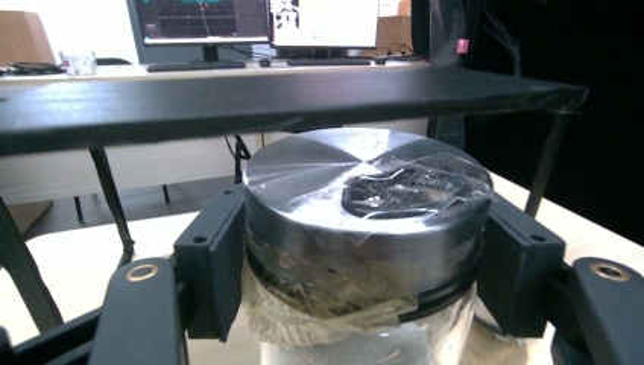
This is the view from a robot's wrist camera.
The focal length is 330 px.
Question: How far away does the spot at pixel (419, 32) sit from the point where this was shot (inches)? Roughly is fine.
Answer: 80 in

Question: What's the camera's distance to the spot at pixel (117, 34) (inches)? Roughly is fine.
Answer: 135 in

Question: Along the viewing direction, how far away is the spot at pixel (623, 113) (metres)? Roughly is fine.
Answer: 1.14 m

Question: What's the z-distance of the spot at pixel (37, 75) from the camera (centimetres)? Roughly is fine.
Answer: 137 cm

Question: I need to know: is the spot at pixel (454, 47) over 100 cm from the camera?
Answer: yes

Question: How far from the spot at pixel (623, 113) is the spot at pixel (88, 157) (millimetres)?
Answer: 2065 mm

